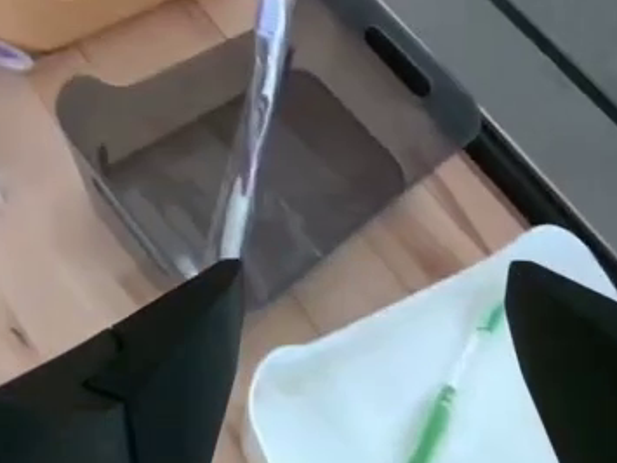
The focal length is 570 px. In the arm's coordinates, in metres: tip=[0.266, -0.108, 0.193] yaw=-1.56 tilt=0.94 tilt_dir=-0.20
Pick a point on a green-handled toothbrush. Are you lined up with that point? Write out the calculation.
Green-handled toothbrush: at (430, 430)
Spot straight below the gripper: (258, 404)
Offset right in the picture: about 0.104 m
Offset up in the picture: about 0.004 m
Picture right, in the arm's axes = (cos(yaw), sin(yaw)) = (cos(-1.56), sin(-1.56)) = (0.011, -1.000)
Picture up, in the arm's axes = (-sin(yaw), cos(yaw)) = (1.000, 0.011)
Move = offset right * picture right + offset up * picture up = 0.104 * (0.011, -1.000) + 0.004 * (1.000, 0.011) = (0.005, -0.104) m
New position = tip + move = (0.266, -0.108) + (0.005, -0.104) = (0.271, -0.212) m
Distance to move = sqrt(0.005^2 + (-0.104)^2) = 0.104 m
Lined up (within 0.02 m)? 0.104 >= 0.02, so no
